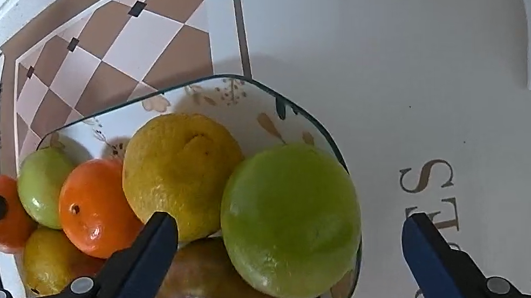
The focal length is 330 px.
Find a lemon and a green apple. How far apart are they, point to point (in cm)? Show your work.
Lemon: pixel (181, 161), depth ≈ 13.4 cm
Green apple: pixel (289, 202), depth ≈ 11.1 cm
Difference in the image plane ≈ 4.6 cm
Depth difference = 13.4 − 11.1 = 2.3 cm
Total distance = √(difference in the image plane² + depth difference²) = √(4.6² + 2.3²) = 5.1 cm
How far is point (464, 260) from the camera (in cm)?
7.7
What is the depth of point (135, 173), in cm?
13.7
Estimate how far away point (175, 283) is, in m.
0.131
